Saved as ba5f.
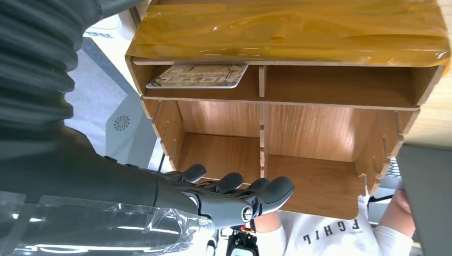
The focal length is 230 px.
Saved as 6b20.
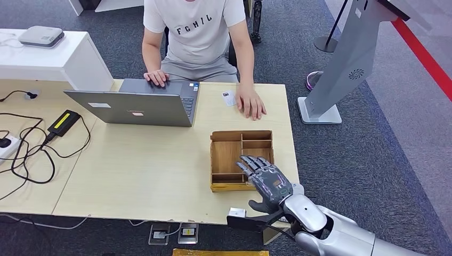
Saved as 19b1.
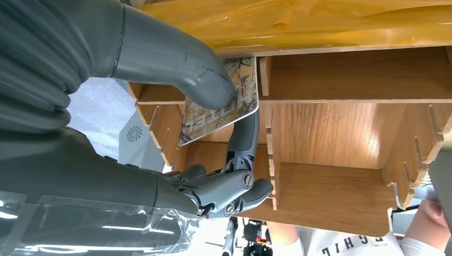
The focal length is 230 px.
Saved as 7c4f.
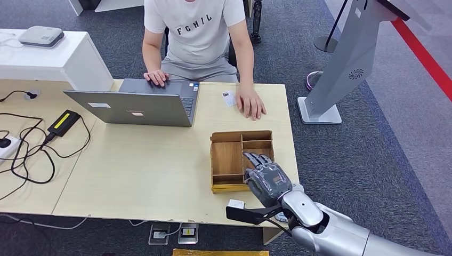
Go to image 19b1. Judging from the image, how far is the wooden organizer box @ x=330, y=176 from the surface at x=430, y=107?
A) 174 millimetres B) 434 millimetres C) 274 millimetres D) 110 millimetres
D

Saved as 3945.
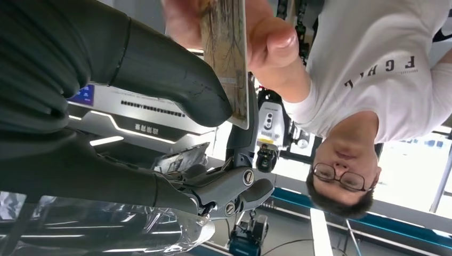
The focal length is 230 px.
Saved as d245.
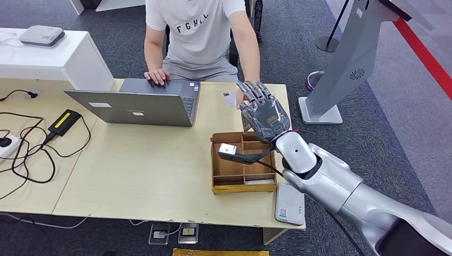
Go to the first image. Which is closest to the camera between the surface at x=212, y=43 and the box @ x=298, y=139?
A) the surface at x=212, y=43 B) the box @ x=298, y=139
A

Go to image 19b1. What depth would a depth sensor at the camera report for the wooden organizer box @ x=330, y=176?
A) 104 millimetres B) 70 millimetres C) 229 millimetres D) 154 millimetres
C

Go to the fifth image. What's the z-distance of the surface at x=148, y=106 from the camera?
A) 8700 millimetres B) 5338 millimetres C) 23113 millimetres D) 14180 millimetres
B

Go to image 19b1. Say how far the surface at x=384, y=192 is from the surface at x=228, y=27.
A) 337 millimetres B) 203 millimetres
B

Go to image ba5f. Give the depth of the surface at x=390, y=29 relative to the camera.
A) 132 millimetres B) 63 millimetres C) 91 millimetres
A

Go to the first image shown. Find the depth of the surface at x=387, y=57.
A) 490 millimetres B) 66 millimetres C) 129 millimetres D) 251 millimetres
C

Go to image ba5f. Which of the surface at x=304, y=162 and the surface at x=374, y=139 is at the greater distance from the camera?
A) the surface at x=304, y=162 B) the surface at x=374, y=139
A

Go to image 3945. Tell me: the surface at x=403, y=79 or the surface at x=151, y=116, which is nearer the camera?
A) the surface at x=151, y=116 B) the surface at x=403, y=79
B

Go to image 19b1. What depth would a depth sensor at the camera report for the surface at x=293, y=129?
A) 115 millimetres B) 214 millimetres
B

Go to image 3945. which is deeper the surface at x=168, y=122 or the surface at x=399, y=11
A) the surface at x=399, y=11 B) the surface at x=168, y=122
B

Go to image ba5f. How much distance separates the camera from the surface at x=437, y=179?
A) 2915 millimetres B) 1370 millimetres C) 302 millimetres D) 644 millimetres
C

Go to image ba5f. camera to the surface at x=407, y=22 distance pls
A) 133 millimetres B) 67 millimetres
A

